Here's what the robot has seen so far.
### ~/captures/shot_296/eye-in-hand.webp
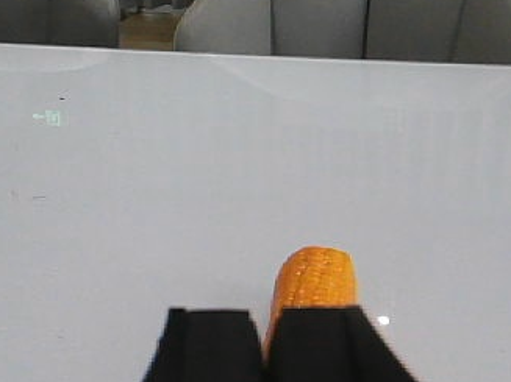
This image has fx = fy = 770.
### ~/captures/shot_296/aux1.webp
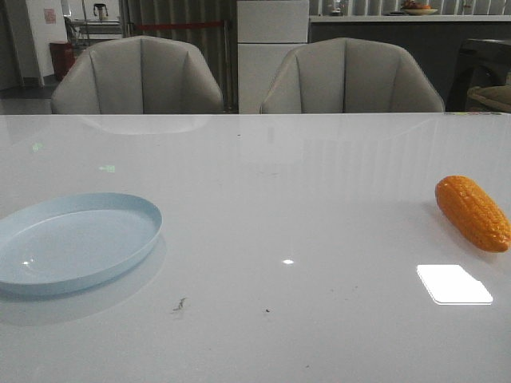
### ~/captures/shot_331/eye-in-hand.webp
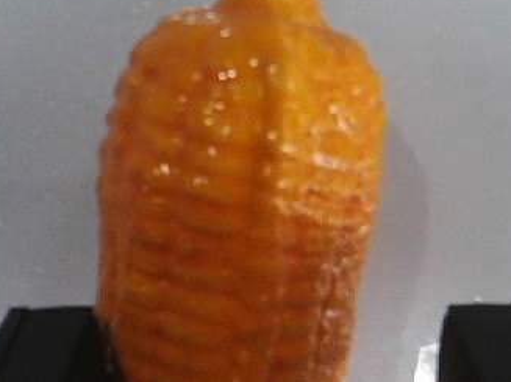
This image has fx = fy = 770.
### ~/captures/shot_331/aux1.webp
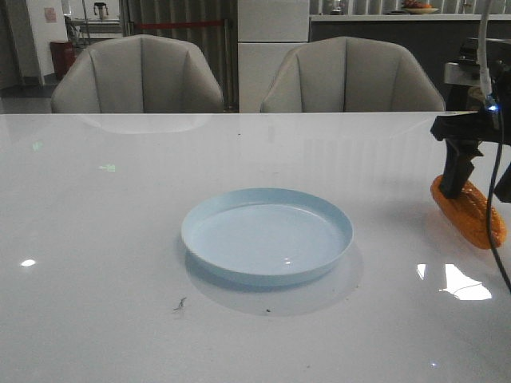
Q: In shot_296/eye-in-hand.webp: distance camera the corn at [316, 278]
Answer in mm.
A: ~399 millimeters
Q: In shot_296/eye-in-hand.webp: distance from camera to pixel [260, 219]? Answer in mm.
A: ~546 millimeters
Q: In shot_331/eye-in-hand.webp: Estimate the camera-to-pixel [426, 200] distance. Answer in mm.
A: ~155 millimeters
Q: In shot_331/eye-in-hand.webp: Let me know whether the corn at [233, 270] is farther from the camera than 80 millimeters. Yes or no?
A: yes
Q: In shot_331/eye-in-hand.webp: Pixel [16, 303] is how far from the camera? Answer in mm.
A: ~167 millimeters
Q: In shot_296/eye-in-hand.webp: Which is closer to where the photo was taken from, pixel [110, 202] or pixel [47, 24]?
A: pixel [110, 202]
